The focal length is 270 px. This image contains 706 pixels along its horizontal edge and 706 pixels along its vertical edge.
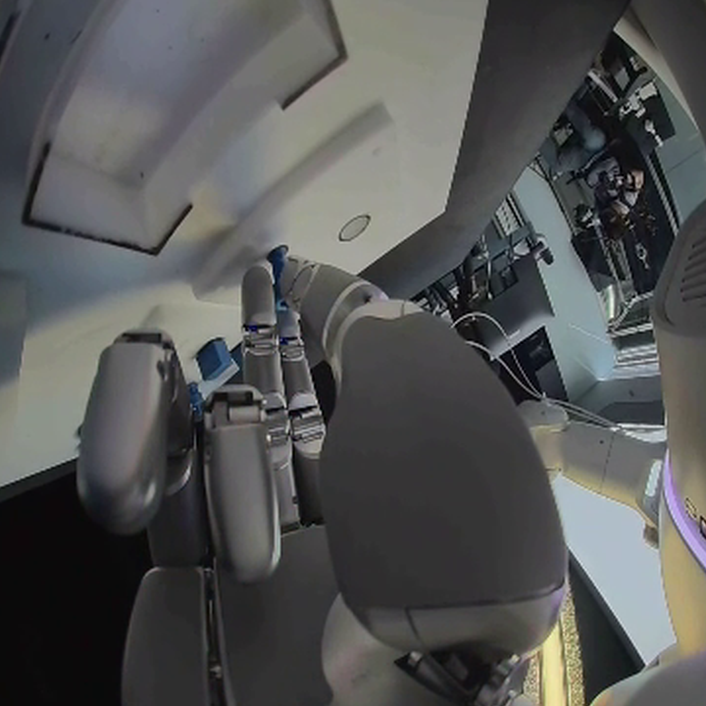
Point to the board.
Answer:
[179,55]

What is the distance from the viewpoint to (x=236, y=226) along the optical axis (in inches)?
4.02

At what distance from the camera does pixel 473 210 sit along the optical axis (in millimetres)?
296

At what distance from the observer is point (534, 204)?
2.205m

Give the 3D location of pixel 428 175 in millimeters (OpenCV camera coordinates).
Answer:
(51, -96, 160)

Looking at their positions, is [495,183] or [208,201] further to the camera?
[495,183]

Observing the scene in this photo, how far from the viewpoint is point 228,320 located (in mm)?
163

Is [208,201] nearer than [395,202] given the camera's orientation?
Yes

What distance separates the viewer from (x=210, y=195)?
0.080 meters

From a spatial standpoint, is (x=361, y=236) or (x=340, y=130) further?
(x=361, y=236)

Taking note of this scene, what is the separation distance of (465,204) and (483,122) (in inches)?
5.20

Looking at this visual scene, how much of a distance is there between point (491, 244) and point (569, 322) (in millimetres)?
1774

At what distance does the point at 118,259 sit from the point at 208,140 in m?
0.053

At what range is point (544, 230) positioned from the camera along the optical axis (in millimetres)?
2194

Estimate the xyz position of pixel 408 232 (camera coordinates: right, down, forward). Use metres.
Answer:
(0.052, -0.090, 0.234)

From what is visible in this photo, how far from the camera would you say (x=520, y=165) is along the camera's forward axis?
0.757 ft

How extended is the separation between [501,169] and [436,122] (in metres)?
0.159

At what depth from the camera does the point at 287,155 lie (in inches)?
3.44
